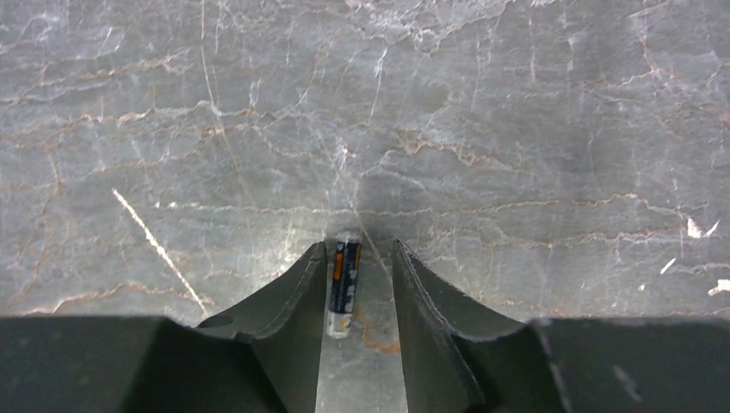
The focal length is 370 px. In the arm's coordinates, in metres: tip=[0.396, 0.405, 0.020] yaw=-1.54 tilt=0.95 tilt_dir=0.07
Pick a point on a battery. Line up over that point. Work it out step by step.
Battery: at (348, 237)
Where the gripper would land: (360, 250)
Gap right in the image ≈ -0.005 m
Gap up in the image ≈ 0.005 m
Image right, in the arm's axes = (cos(yaw), sin(yaw)) = (cos(-1.54), sin(-1.54)) = (0.031, -1.000)
Image up, in the arm's axes = (-sin(yaw), cos(yaw)) = (1.000, 0.031)
Move = gap right · image right + gap up · image up = -0.005 · (0.031, -1.000) + 0.005 · (1.000, 0.031) = (0.005, 0.005) m
Goal = tip + move = (0.396, 0.405) + (0.005, 0.005) = (0.401, 0.410) m
Length of the move = √(0.005² + 0.005²) = 0.007 m
Lined up before moving (within 0.02 m)? 0.007 < 0.02, so yes
